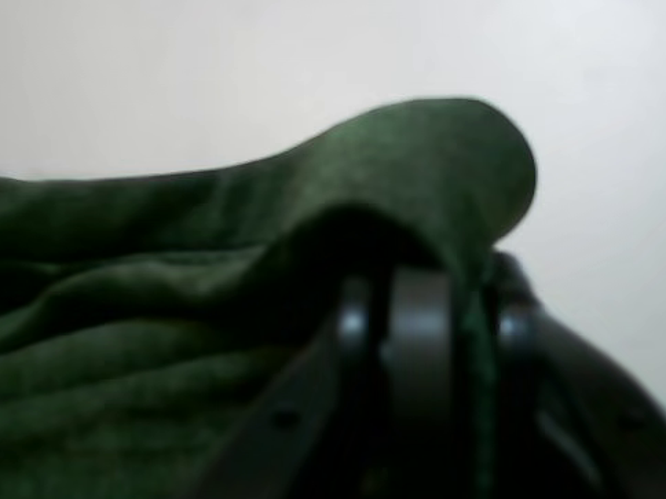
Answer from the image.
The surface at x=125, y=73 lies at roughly 194 mm from the camera.
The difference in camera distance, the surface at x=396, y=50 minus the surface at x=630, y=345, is 41 mm.
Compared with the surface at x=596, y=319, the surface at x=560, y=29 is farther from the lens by 26 mm.
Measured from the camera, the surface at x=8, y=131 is 200 mm away.
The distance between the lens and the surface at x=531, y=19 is 164 mm.
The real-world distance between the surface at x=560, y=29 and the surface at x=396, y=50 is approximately 36 mm.
